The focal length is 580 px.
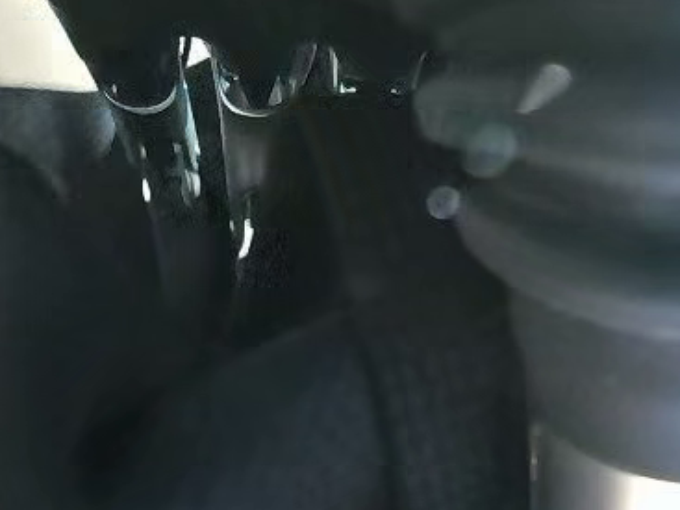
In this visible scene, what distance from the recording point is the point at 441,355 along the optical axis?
0.060m

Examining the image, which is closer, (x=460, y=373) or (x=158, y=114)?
(x=460, y=373)

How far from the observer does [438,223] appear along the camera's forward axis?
0.216 feet

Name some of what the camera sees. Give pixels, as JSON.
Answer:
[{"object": "black cloth", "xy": [252, 486]}]

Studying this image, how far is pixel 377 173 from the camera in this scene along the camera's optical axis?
7.0 cm

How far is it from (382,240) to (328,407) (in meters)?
0.019

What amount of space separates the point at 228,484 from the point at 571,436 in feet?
0.117

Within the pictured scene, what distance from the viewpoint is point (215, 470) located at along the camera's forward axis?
58mm

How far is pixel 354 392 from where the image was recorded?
0.195 feet

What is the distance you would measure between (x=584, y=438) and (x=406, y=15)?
51mm

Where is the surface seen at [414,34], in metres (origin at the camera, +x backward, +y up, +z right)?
(-0.085, 0.029, 0.010)

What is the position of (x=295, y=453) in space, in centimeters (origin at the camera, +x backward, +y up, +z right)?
(-5.8, -2.1, -0.5)

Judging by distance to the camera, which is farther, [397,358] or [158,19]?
[158,19]

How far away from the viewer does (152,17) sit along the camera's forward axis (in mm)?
93

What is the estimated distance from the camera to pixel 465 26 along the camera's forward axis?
6.7cm

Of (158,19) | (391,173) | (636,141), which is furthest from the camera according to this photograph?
(158,19)

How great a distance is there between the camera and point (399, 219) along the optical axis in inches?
2.62
